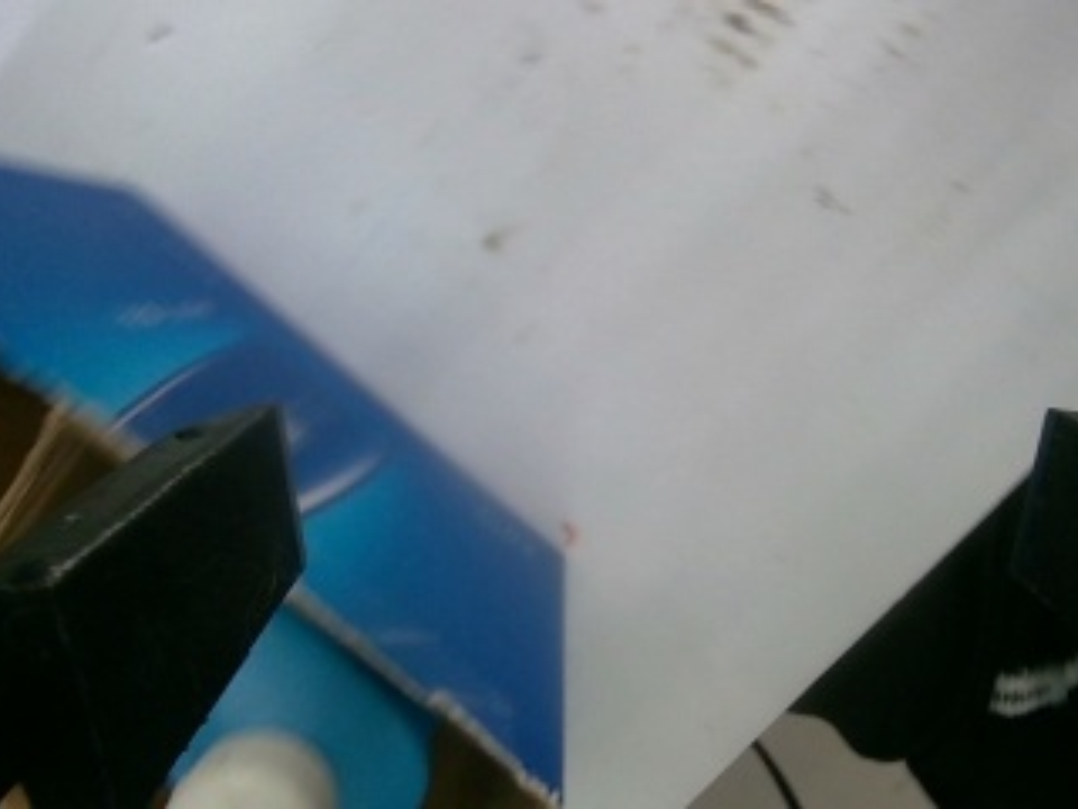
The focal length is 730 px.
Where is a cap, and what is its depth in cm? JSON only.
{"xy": [254, 776], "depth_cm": 15.1}
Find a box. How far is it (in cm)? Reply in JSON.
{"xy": [426, 557], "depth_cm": 23.2}
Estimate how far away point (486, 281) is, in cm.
31.5
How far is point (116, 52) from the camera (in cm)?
29.2
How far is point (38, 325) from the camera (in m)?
0.17
